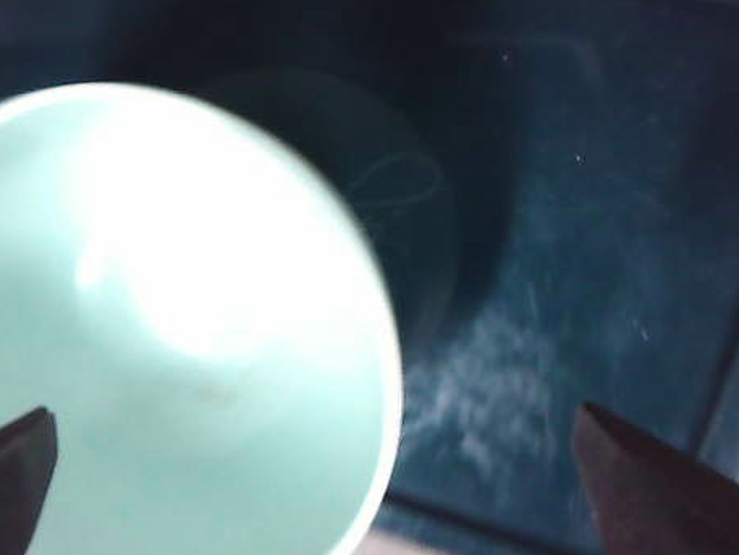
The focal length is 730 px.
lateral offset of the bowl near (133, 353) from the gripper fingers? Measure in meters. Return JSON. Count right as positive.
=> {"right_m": -0.053}
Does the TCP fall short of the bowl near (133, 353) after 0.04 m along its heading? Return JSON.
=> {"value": true}
